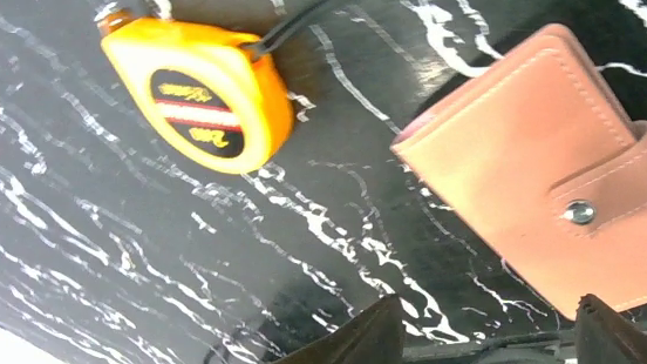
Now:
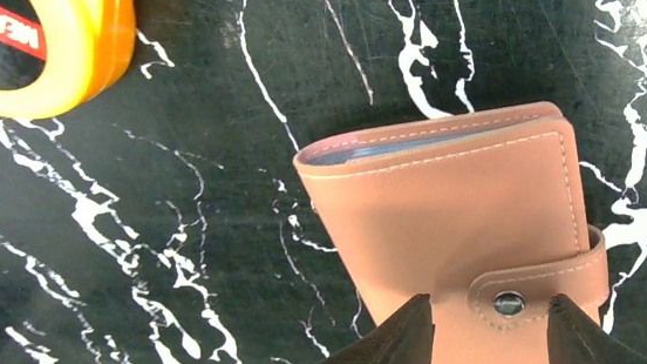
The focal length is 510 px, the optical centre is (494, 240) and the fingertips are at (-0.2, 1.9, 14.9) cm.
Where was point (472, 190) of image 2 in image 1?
[506, 124]
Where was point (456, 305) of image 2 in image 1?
[542, 225]
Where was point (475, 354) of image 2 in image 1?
[580, 266]
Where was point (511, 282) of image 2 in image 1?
[573, 192]
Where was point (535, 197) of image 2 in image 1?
[561, 110]
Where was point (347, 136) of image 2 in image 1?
[426, 113]
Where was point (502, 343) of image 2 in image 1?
[595, 251]
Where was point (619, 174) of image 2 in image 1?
out of view
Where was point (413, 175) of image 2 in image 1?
[462, 125]
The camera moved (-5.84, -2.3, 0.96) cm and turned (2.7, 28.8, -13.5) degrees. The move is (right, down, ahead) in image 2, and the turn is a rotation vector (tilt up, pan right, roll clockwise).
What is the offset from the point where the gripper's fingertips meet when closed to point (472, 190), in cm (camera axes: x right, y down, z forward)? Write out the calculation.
Match in image 1: (506, 124)
Lens distortion: small
With the camera's turn undone = (506, 124) rotated by (-2.7, -28.8, 13.5) degrees = (262, 112)
Shift in x = 262 - 472 = -210 px
Pixels from centre = 262 - 494 = -232 px
Depth = (focal length * move right - pixels from centre * move ahead) / shift = (510 * (-5.84) - (-232) * 0.96) / (-210) = (-2978.4 - (-222.72)) / (-210) = -2755.68 / (-210) = 13.1 cm
Right of the camera = (x - centre x) * depth / focal length = (472 - 494) * 13.1 / 510 = -0.6 cm
Down from the camera = (y - centre y) * depth / focal length = (190 - 240) * 13.1 / 510 = -1.3 cm
Offset = (right, down, depth) - fingertips = (-0.6, -1.3, 13.1) - (-0.2, 1.9, 14.9) = (-0.4, -3.2, -1.8) cm
Between the fingers? no
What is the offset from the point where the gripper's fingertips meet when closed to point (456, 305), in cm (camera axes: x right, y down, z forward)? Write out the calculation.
Match in image 1: (542, 225)
Lens distortion: small
With the camera's turn undone = (542, 225) rotated by (-2.7, -28.8, 13.5) degrees = (275, 229)
Shift in x = 275 - 456 = -181 px
Pixels from centre = 275 - 494 = -219 px
Depth = (focal length * move right - pixels from centre * move ahead) / shift = (510 * (-5.84) - (-219) * 0.96) / (-181) = (-2978.4 - (-210.24)) / (-181) = -2768.16 / (-181) = 15.3 cm
Right of the camera = (x - centre x) * depth / focal length = (456 - 494) * 15.3 / 510 = -1.1 cm
Down from the camera = (y - centre y) * depth / focal length = (305 - 240) * 15.3 / 510 = 1.9 cm
Offset = (right, down, depth) - fingertips = (-1.1, 1.9, 15.3) - (-0.2, 1.9, 14.9) = (-0.9, 0.0, 0.4) cm
Between the fingers? yes
